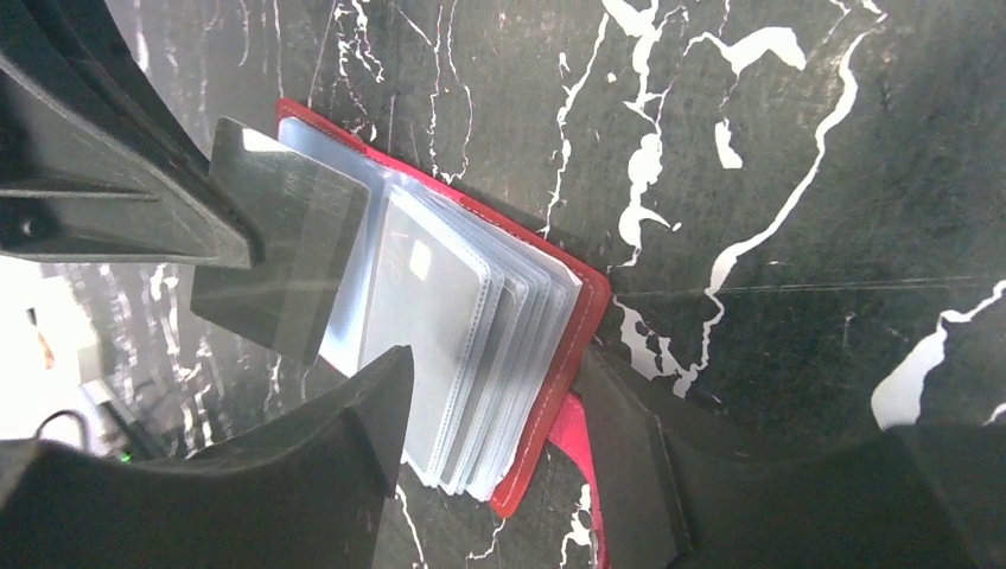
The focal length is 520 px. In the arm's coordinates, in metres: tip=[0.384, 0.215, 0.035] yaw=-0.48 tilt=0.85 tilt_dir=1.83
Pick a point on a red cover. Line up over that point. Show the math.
Red cover: pixel (596, 293)
Spot straight below the gripper: (478, 349)
Gap right in the image ≈ 0.028 m
Gap up in the image ≈ 0.018 m
Image right, in the arm's axes = (cos(yaw), sin(yaw)) = (cos(-0.48), sin(-0.48)) = (0.887, -0.462)
Image up, in the arm's axes = (-sin(yaw), cos(yaw)) = (0.462, 0.887)
Move = gap right · image right + gap up · image up = 0.028 · (0.887, -0.462) + 0.018 · (0.462, 0.887) = (0.033, 0.003) m
New position = tip + move = (0.384, 0.215) + (0.033, 0.003) = (0.417, 0.218) m
Distance to move = √(0.033² + 0.003²) = 0.033 m
Already lined up (within 0.02 m)? 0.033 ≥ 0.02, so no
